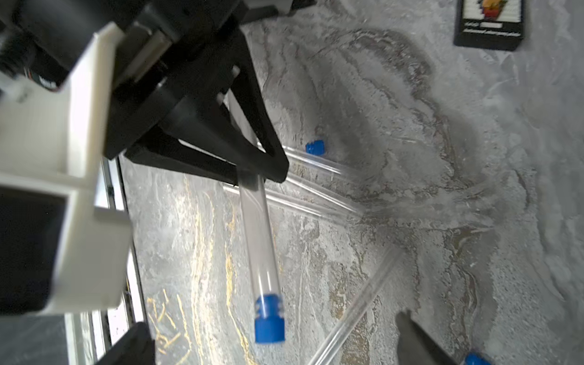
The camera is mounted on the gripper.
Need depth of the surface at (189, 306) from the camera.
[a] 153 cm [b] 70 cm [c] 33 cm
c
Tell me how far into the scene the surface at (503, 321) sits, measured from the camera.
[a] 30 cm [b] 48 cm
a
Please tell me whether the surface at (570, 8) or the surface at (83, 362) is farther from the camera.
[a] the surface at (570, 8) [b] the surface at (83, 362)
a
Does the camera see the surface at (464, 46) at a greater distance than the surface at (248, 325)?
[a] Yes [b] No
a
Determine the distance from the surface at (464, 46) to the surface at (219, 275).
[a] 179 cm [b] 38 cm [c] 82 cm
b
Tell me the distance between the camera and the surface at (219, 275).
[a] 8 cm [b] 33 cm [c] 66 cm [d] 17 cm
b
